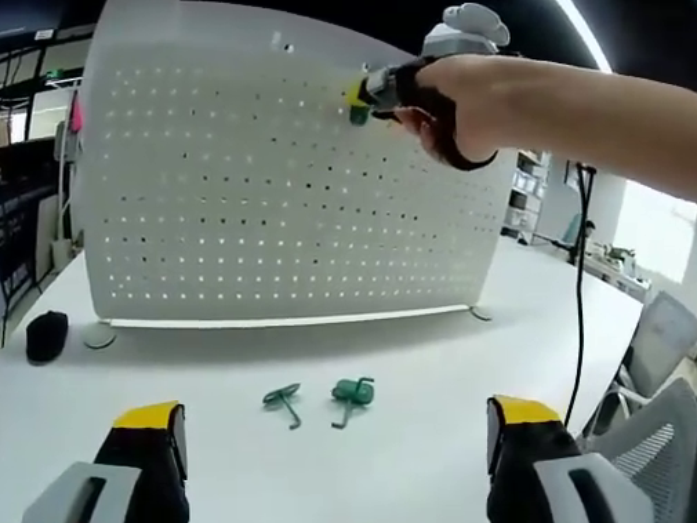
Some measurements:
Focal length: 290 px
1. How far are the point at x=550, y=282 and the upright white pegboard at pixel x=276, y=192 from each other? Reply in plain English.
I'd say 112.9cm.
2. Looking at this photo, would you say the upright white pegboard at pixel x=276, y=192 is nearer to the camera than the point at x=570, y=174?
yep
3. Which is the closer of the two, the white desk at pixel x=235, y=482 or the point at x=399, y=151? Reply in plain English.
It's the white desk at pixel x=235, y=482.
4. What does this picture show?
A gripper with yellow-tipped jaws faces a white table with two green hook-like pieces on it, while a person's arm reaches in front of an upright white board, holding a tool up to it.
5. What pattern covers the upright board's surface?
It is covered with rows of small holes.
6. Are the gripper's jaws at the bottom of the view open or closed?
The gripper's jaws are open, with a wide gap between them.
